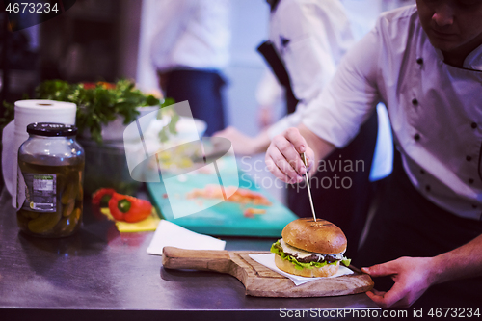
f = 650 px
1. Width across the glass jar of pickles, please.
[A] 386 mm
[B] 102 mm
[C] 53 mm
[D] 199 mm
[B]
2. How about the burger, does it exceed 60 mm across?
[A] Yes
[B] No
[A]
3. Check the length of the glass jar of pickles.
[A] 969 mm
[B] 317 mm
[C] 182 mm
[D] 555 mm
[C]
